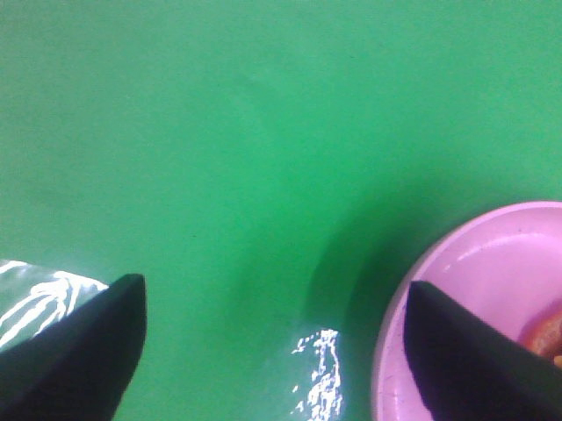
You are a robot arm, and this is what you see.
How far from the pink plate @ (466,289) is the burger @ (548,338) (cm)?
5.6 centimeters.

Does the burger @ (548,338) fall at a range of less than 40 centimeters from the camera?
Yes.

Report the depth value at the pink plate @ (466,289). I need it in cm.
25.2 centimeters.

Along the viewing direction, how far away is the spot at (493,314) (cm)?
25.4 centimeters.

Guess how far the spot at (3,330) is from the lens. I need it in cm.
22.2 centimeters.

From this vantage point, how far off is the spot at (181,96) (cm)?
24.1 centimeters.

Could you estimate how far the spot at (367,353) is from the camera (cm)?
24.6 centimeters.

